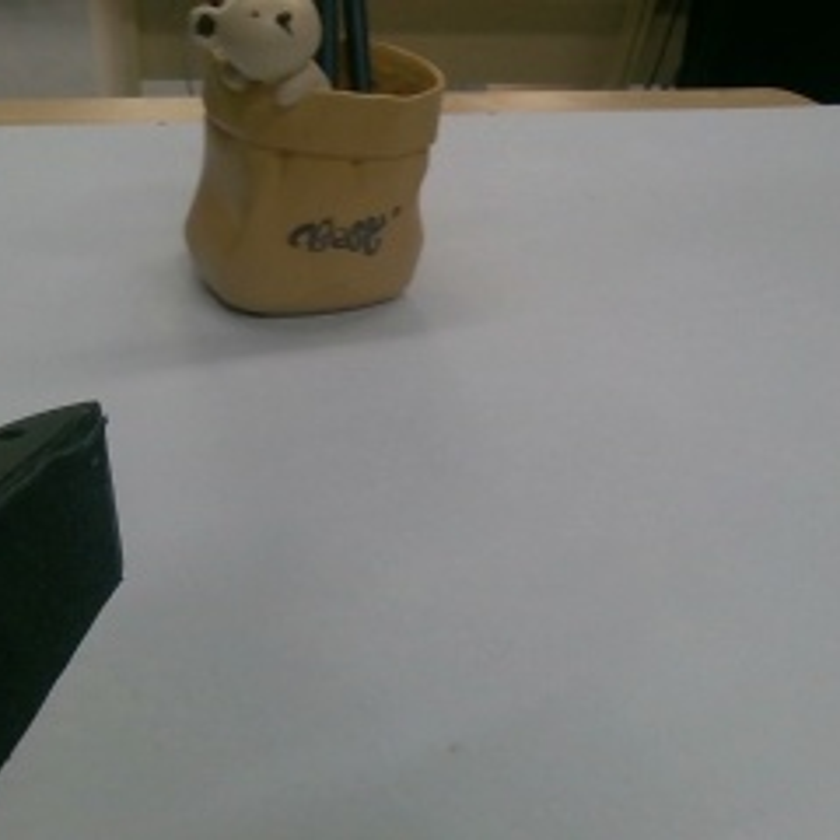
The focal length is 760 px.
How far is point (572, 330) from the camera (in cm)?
28.7
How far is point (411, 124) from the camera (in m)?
0.237
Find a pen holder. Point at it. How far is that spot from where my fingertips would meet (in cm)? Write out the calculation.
Where the fingertips would meet: pixel (479, 433), depth ≈ 11.2 cm
Pen holder: pixel (302, 218), depth ≈ 23.9 cm
Ahead = object depth − fingertip depth = 23.9 − 11.2 = 12.7 cm
Right of the fingertips ≈ -4.4 cm
Down from the fingertips ≈ -6.5 cm
Total distance = √(ahead² + right² + down²) = √(12.7² + (-4.4)² + (-6.5)²) = 14.9 cm
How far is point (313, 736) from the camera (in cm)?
15.2
